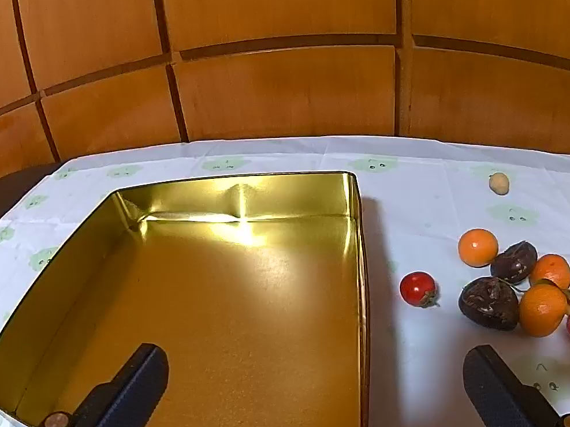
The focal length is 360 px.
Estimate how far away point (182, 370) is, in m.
0.233
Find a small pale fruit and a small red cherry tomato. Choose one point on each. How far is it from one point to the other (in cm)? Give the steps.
Small pale fruit: pixel (498, 181), depth: about 39.4 cm
Small red cherry tomato: pixel (418, 288), depth: about 25.9 cm
Difference in the image plane: about 18.5 cm
Depth difference = 39.4 - 25.9 = 13.5 cm
Total distance = sqrt(difference in the image plane^2 + depth difference^2) = sqrt(18.5^2 + 13.5^2) = 22.9 cm
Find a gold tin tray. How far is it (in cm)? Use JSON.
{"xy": [242, 275], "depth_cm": 30.8}
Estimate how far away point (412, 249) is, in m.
0.325
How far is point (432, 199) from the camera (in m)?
0.391
